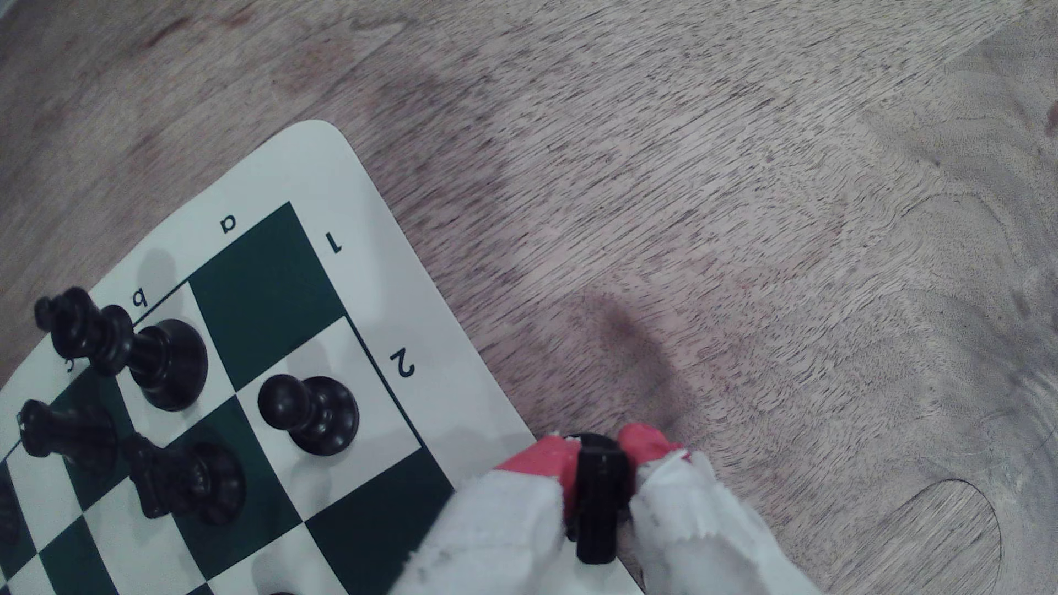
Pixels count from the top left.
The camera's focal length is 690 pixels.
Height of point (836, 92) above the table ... 0 centimetres
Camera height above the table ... 16 centimetres
